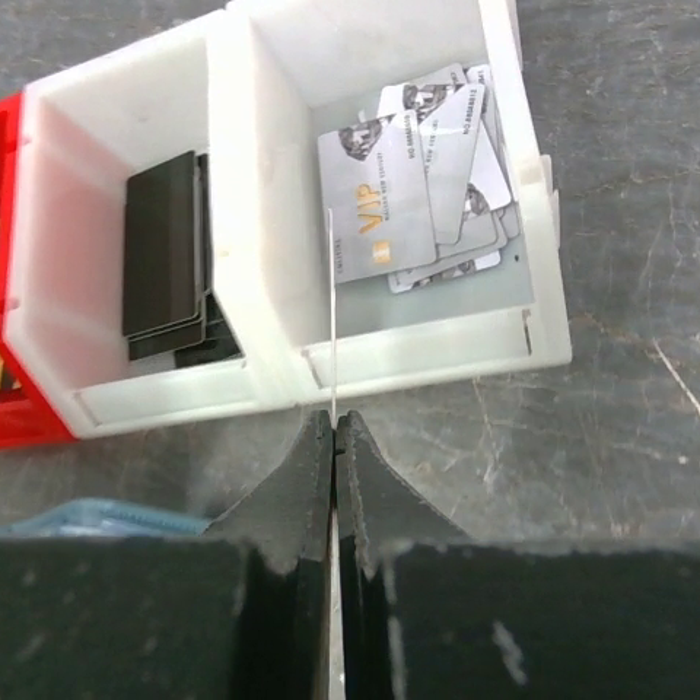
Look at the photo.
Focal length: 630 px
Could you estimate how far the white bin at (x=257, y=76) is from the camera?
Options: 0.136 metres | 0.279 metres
0.279 metres
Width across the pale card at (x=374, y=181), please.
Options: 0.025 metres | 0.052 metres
0.052 metres
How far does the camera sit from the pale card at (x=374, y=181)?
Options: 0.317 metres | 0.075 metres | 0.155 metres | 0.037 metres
0.317 metres
